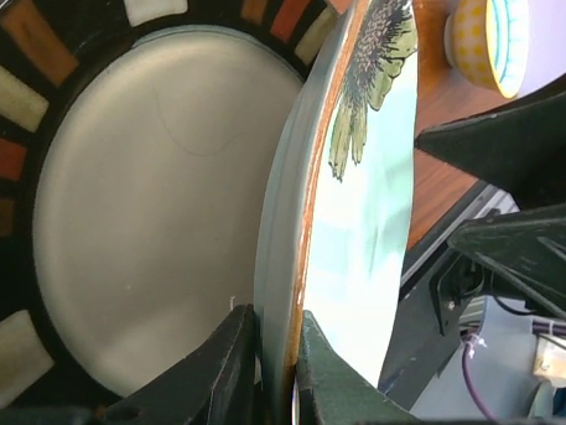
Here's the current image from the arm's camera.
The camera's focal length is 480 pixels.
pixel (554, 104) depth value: 10 in
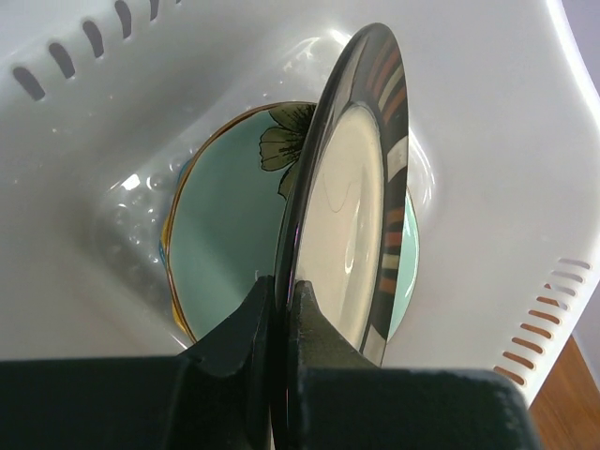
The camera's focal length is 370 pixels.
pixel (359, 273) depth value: 9 in
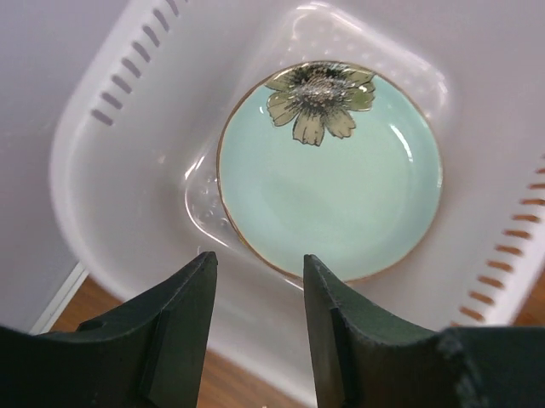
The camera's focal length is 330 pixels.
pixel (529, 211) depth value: 8 in
